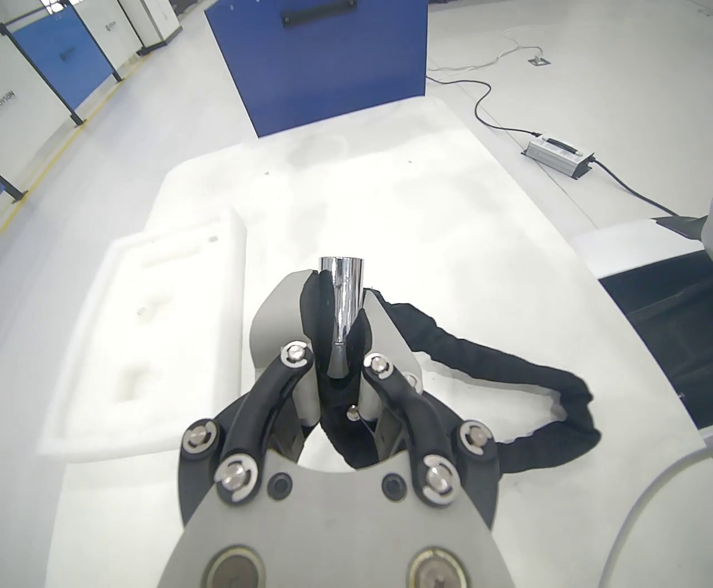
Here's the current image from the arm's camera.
**Question:** Depth of point 307,279 minus depth of point 204,425? I need it in cm.
**Answer:** about 3.5cm

**Question:** How far into the scene is the lock @ 490,365, counting from the camera? I need it in cm.
**Answer:** about 23.1cm

**Question:** What's the depth of point 589,222 in this frame? I need it in cm.
**Answer:** about 101.0cm

**Question:** Quick one: depth of point 92,553? I need it in cm.
**Answer:** about 21.3cm

**Question:** What's the range from the camera to point 121,86? I need it in cm.
**Answer:** about 352.8cm

**Question:** Guess how far point 138,326 is from the lens. I need it in cm.
**Answer:** about 30.8cm

